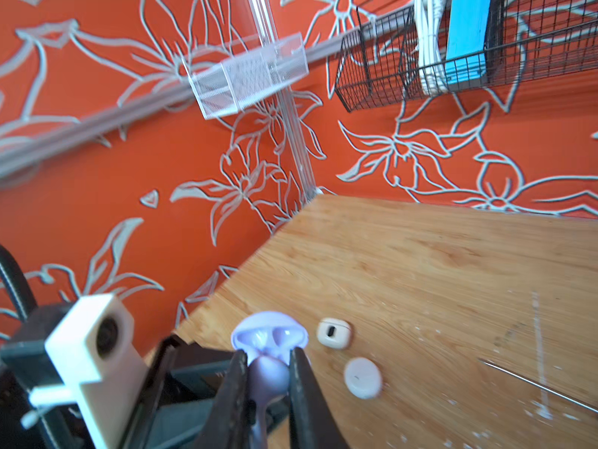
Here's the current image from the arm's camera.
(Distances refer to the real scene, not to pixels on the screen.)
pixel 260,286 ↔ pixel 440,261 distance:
37.5 centimetres
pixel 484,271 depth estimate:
47.7 centimetres
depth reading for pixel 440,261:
51.7 centimetres
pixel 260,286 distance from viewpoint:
59.7 centimetres
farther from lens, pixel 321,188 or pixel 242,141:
pixel 321,188
